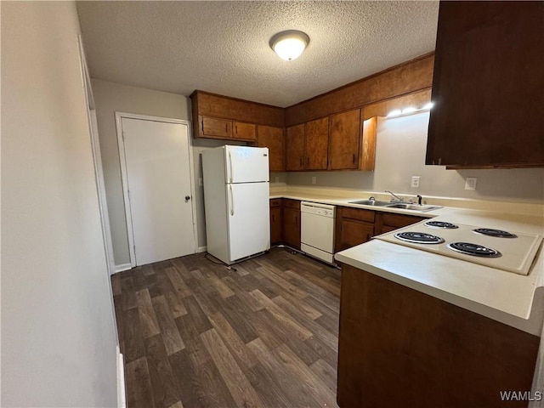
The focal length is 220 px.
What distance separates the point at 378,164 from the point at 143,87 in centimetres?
323

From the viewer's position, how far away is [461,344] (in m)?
0.73

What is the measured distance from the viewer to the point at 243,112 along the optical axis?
3.41m

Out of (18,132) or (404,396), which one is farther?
(404,396)

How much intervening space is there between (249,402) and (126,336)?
1144mm

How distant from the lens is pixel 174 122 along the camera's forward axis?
3.09 meters

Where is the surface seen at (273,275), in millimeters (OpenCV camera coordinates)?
(16, 882, 2703)

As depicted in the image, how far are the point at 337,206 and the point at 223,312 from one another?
5.75 ft

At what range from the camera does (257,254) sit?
3.33 metres

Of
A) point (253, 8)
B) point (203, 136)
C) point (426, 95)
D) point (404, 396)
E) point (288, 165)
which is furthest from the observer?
point (288, 165)

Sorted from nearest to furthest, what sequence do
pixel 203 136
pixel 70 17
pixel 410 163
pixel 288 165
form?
pixel 70 17
pixel 410 163
pixel 203 136
pixel 288 165

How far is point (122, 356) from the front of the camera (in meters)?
1.53

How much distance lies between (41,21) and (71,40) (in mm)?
812

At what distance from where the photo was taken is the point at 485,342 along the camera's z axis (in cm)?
68

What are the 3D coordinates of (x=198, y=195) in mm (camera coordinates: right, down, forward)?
(-1148, -139, 3438)

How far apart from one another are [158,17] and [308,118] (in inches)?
92.5

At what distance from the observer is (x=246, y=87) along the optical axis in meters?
2.89

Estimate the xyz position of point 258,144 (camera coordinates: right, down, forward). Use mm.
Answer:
(-217, -989, 3633)

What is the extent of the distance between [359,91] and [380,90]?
27 centimetres

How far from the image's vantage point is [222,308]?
2070 millimetres

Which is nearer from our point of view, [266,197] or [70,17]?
[70,17]

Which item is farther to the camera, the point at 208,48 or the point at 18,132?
the point at 208,48

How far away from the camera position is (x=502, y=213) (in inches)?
75.8
